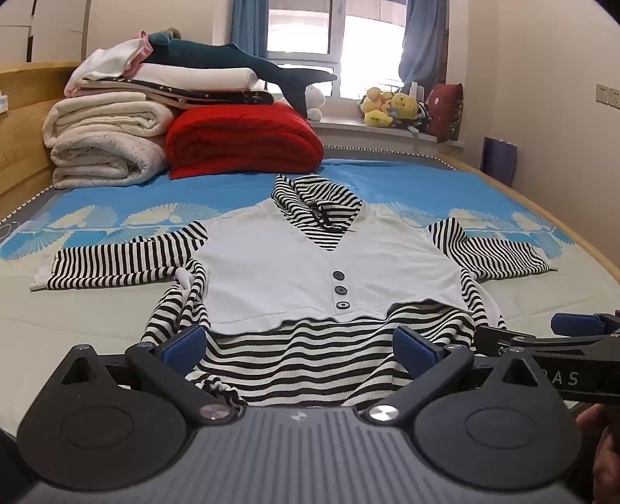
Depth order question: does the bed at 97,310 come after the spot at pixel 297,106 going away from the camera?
No
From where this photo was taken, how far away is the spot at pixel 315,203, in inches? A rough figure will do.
28 in
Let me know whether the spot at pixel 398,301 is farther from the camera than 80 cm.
No
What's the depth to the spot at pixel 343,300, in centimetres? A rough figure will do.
44 cm
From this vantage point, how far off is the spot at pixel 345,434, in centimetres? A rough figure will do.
5 cm
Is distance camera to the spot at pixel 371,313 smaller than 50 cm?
Yes
